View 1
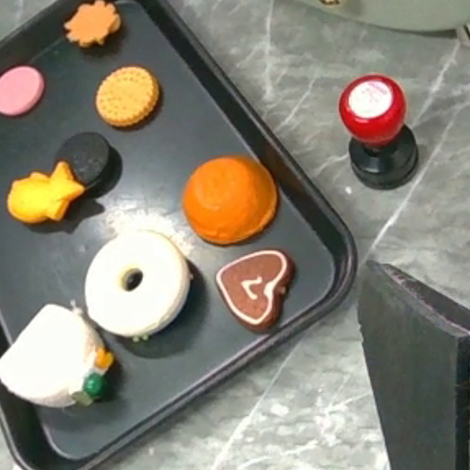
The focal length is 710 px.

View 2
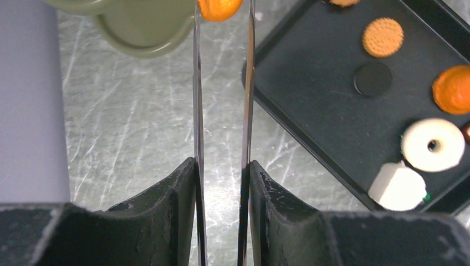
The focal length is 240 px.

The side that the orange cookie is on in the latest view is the right.
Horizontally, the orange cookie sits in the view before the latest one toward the left.
